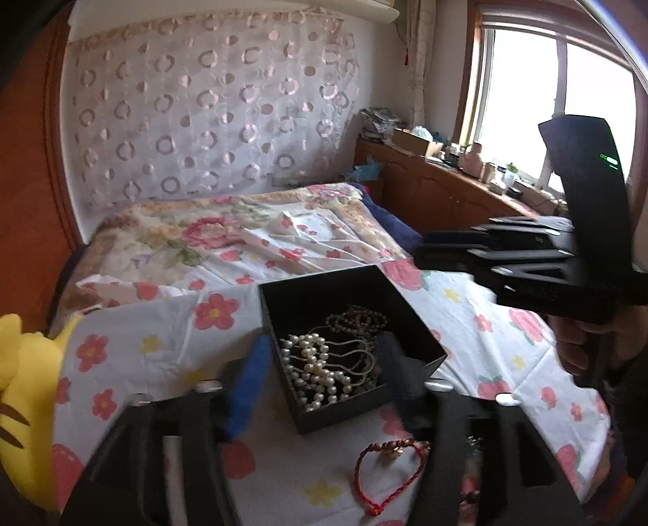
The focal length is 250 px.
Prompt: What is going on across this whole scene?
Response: This is a bedroom with floral bedding, a patterned wall and a bright window above a wooden cabinet cluttered with small items. In front, an open black box holds pearl-like beads, and a red bracelet lies beside it. Black gripper jaws are close to the camera, and a hand holds another black gripper device on the right.

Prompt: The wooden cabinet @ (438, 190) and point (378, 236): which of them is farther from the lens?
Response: That's the wooden cabinet @ (438, 190).

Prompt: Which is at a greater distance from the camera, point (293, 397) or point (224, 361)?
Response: The farther one is point (224, 361).

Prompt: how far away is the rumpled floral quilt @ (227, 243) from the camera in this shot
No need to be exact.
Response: Maybe 83 centimetres.

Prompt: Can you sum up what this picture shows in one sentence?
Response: An open black box of beaded jewelry sits on a white floral cloth in a bedroom, with black grippers reaching in from the edges.

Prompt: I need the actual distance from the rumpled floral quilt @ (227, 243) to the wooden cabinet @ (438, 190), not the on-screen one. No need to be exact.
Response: I'd say 127 centimetres.

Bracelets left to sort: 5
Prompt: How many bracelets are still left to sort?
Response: 5 bracelets

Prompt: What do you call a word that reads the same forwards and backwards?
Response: A palindrome

